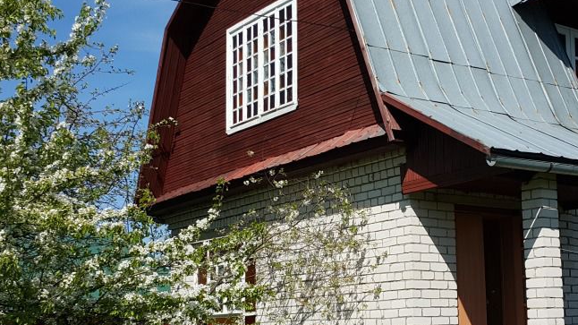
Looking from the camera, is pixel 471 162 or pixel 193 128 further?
pixel 193 128

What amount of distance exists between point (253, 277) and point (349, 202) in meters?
2.31

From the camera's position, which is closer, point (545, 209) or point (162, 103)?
point (545, 209)

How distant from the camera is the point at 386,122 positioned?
921 cm

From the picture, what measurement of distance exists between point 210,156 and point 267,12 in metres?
2.29

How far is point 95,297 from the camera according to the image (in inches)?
314

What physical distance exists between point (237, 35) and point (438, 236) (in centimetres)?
500

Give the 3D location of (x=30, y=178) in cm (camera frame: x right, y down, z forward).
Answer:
(-221, 15, 798)

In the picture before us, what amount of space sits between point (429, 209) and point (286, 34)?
364 centimetres

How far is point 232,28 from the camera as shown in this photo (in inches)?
514

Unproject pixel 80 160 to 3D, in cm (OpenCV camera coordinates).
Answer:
(-207, -1, 922)

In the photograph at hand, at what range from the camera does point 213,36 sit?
536 inches

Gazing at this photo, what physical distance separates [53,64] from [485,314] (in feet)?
17.9

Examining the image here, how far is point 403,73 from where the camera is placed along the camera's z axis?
9.76 m

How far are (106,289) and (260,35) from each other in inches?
219

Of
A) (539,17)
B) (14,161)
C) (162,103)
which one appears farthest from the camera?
(162,103)

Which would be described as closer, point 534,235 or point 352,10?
point 534,235

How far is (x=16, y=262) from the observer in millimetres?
6817

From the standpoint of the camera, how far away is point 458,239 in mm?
9992

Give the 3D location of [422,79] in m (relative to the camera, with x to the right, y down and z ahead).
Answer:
(1.49, -0.93, 9.88)

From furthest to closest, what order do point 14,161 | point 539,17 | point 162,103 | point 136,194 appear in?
1. point 162,103
2. point 539,17
3. point 136,194
4. point 14,161

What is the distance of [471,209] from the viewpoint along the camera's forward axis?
395 inches

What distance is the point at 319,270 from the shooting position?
10546 millimetres
